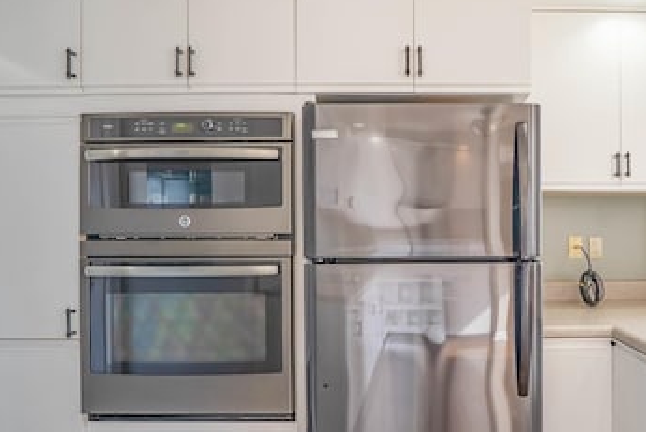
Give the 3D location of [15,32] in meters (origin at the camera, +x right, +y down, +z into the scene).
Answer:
(-1.05, -0.64, 2.07)

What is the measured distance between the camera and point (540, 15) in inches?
77.2

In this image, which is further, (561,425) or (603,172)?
(603,172)

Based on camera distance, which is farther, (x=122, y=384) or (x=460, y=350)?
(x=122, y=384)

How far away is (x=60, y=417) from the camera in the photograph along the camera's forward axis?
1.97 m

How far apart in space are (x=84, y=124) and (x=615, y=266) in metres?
2.28

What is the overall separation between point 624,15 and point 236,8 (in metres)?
1.55

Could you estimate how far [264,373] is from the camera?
178 centimetres

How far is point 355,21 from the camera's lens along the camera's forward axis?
5.96 ft

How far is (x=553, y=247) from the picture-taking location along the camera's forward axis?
2196 millimetres

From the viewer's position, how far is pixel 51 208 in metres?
2.00

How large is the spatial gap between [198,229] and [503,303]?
107 cm

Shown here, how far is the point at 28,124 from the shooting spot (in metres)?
2.04

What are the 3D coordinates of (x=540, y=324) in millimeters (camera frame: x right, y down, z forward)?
(700, 349, 1465)

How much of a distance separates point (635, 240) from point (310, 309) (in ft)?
5.38

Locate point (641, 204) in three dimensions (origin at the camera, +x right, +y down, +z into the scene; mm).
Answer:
(1545, -57, 2139)

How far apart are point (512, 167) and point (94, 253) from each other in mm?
1468

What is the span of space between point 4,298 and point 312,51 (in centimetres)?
141

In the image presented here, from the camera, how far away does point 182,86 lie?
6.31ft

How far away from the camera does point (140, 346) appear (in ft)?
6.17
